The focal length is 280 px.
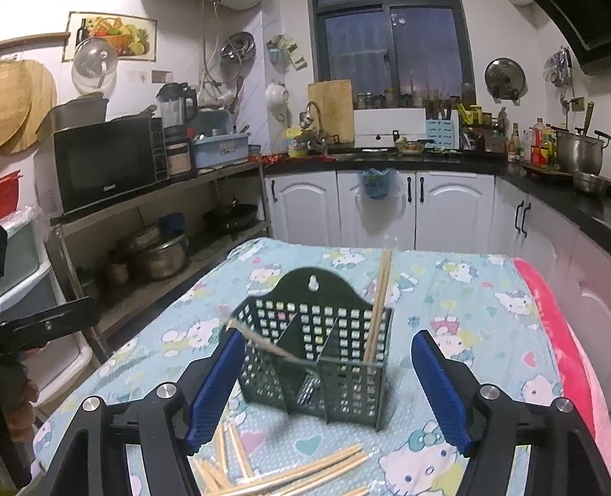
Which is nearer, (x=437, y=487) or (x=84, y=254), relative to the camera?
(x=437, y=487)

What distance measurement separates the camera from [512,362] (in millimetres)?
293

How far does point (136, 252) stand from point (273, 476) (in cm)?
103.1

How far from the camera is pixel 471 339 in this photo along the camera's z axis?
1.177ft

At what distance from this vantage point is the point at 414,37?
1511 millimetres

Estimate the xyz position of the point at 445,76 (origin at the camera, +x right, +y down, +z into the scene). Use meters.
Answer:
(0.930, -1.208, 1.524)

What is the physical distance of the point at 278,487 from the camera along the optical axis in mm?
200

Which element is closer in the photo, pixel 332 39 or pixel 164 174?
pixel 164 174

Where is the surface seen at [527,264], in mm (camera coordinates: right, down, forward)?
(543, 34, 540)

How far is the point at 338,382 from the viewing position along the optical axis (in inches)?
9.83

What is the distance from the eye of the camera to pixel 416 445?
22.7cm

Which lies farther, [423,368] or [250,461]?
[250,461]

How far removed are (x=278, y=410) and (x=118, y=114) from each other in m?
1.42

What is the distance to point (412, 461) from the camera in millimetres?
210

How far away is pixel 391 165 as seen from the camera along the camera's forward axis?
131.7cm

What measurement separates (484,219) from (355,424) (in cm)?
130.1

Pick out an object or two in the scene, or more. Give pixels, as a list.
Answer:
- black counter (598, 209)
- dark green slotted utensil basket (326, 352)

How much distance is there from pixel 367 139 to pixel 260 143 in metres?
0.73
